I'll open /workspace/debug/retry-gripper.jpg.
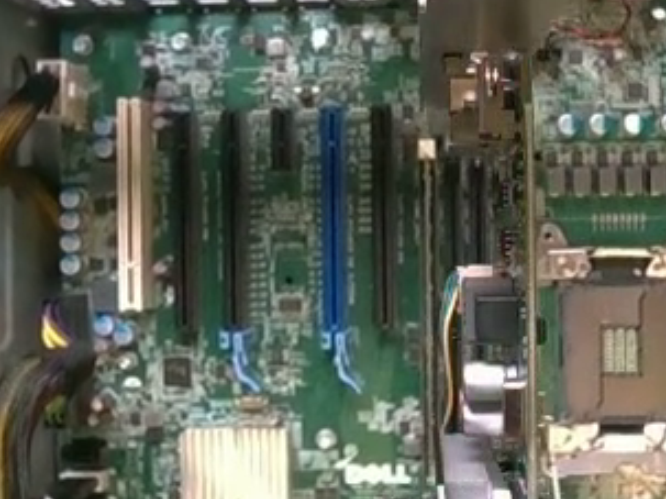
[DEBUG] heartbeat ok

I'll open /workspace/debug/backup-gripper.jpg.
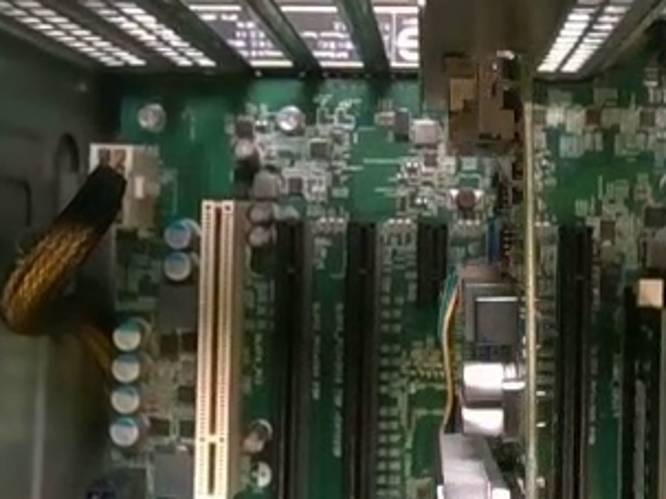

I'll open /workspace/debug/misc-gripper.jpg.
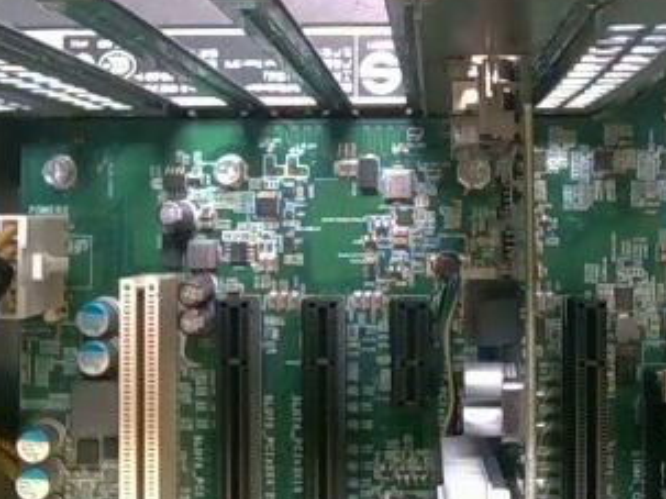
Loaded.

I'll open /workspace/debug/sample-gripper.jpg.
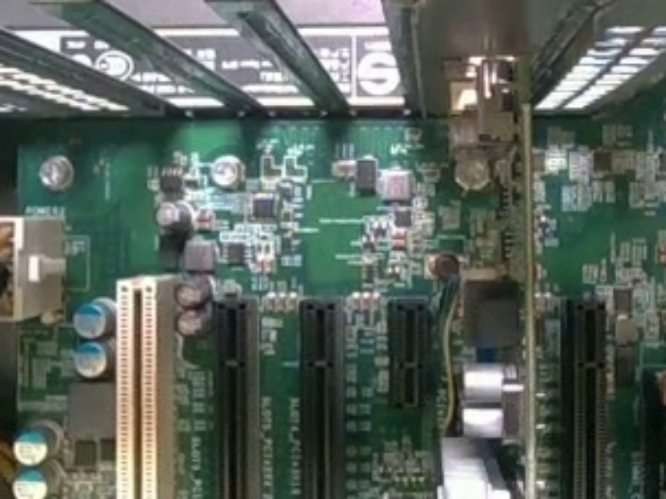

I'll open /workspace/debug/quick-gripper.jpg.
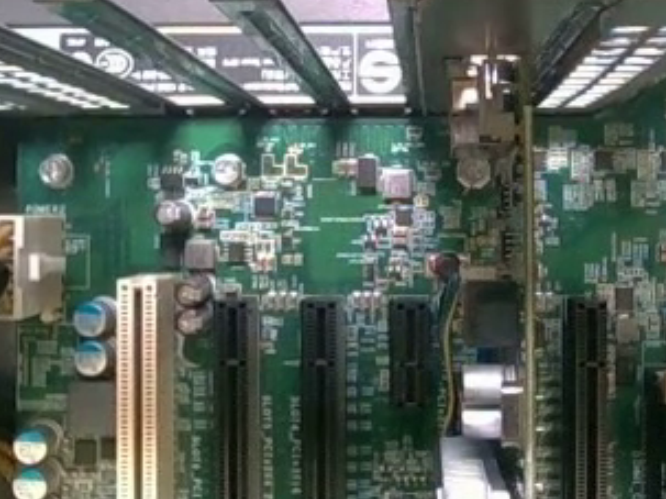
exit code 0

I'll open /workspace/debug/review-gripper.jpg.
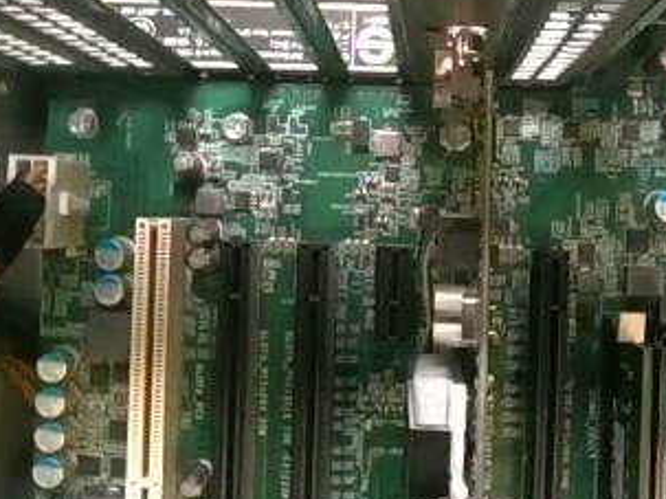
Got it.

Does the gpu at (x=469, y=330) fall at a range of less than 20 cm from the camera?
yes
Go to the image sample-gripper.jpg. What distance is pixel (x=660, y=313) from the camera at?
approximately 20.1 cm
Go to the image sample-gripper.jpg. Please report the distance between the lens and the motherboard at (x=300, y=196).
approximately 21.0 cm
